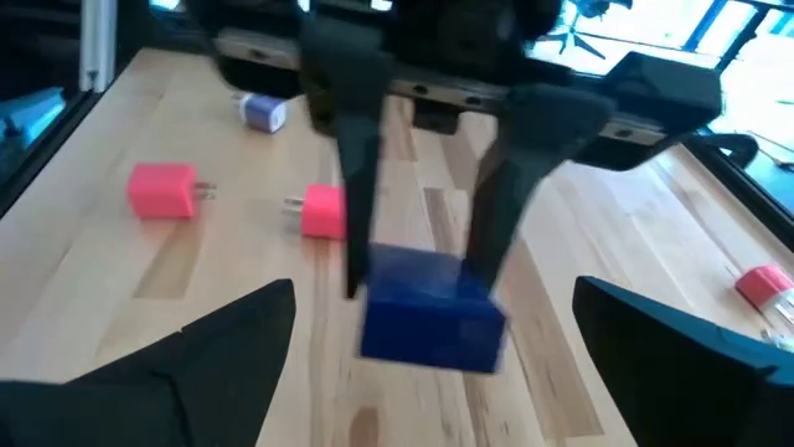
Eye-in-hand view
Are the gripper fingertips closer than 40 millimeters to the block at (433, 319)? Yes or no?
yes
